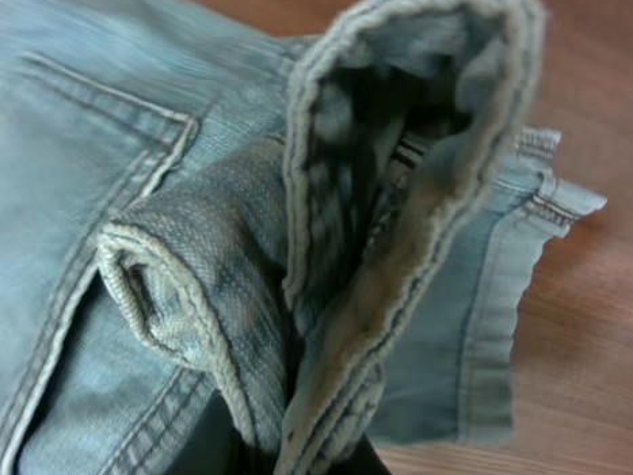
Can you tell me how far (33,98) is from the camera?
20.0 centimetres

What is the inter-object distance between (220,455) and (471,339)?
0.268m

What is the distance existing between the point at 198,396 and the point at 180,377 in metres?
0.014

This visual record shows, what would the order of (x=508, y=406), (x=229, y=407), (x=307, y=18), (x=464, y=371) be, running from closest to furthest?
(x=229, y=407) < (x=307, y=18) < (x=464, y=371) < (x=508, y=406)

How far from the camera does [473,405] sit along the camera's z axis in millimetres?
320

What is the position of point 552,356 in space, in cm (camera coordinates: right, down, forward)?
(17.1, 8.7, 33.2)

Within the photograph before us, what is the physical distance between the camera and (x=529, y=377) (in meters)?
0.332

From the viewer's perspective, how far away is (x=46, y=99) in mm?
201

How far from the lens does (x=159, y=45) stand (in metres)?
0.204

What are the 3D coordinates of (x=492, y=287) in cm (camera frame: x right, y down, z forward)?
(11.2, 3.2, 29.1)

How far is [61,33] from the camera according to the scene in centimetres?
19.6

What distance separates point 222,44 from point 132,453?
0.217m

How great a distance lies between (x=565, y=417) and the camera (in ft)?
1.161

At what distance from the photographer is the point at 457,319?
0.290m

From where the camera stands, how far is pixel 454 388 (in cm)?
30.9

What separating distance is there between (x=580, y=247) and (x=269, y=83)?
23.7cm

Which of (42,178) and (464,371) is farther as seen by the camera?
(464,371)

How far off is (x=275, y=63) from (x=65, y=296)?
0.156 meters

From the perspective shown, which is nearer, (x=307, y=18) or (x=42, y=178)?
(x=42, y=178)

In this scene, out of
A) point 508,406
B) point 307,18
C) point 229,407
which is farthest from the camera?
point 508,406

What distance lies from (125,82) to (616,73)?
0.284 m

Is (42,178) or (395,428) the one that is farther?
(395,428)

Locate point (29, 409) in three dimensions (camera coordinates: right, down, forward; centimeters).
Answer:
(-14.9, 8.9, 21.6)
